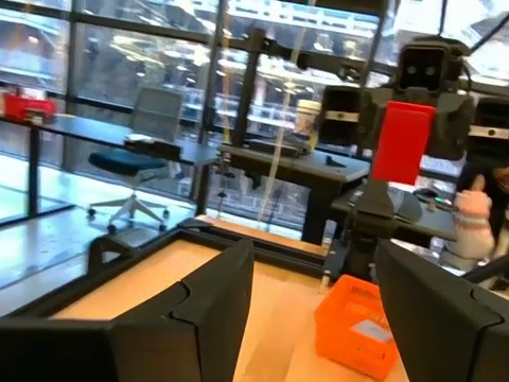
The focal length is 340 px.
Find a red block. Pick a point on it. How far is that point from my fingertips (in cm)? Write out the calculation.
Where the fingertips would meet: at (313, 254), depth: about 11.0 cm
Red block: at (407, 123), depth: about 26.7 cm
Ahead = object depth - fingertip depth = 26.7 - 11.0 = 15.7 cm
Right of the fingertips: about 8.8 cm
Down from the fingertips: about -7.4 cm
Total distance = sqrt(ahead^2 + right^2 + down^2) = sqrt(15.7^2 + 8.8^2 + (-7.4)^2) = 19.5 cm
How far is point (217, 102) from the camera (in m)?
3.39
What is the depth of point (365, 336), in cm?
40.2
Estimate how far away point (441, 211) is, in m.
1.18
